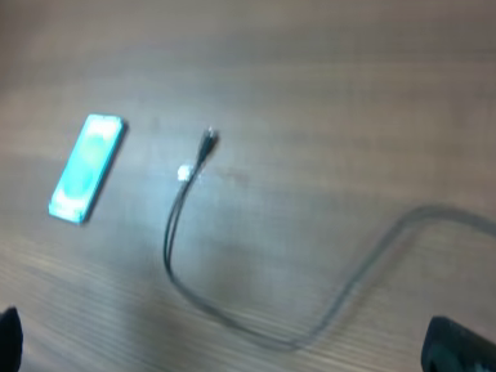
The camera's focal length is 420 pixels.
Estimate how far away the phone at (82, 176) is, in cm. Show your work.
True size ≈ 14.9 cm
Endpoints: (64, 219), (110, 116)
Apparent size = √((110 − 64)² + (219 − 116)²) = 113 px
Distance = focal length × true size ÷ apparent size = 420 × 14.9 ÷ 113 = 55.4 cm
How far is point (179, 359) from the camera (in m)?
0.400
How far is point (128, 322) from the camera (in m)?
0.440
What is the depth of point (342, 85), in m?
0.436
